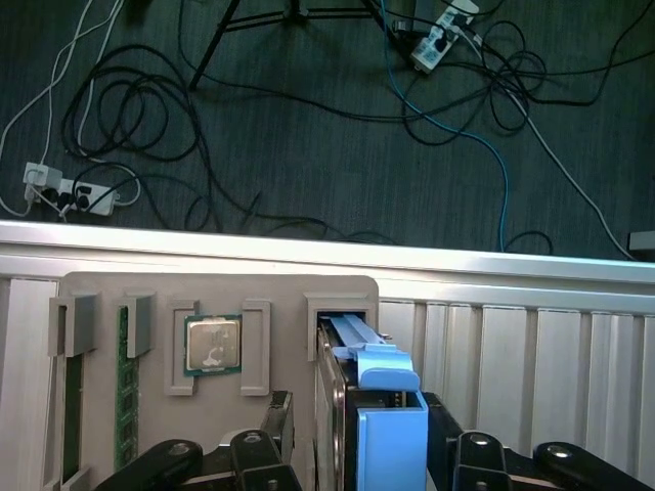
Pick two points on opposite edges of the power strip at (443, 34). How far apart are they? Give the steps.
Real size ≈ 7.2 cm
Endpoints: (433, 26), (453, 42)
Apparent size = √((453 - 433)² + (42 - 26)²) = 26 px
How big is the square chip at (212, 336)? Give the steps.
Real size ≈ 3.6 cm
Endpoints: (212, 316), (212, 372)
Apparent size = 372 - 316 = 56 px
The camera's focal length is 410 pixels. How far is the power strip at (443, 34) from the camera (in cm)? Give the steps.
Depth = focal length × real size / apparent size = 410 × 7.2 / 26 = 113.5 cm
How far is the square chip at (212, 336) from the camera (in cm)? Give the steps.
Depth = focal length × real size / apparent size = 410 × 3.6 / 56 = 26.4 cm
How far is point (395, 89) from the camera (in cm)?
114.5
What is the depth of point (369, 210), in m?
1.132
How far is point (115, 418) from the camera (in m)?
0.234
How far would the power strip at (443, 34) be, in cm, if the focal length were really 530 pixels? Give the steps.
Depth = focal length × real size / apparent size = 530 × 7.2 / 26 = 146.8 cm
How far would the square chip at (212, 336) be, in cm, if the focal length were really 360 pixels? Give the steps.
Depth = focal length × real size / apparent size = 360 × 3.6 / 56 = 23.1 cm
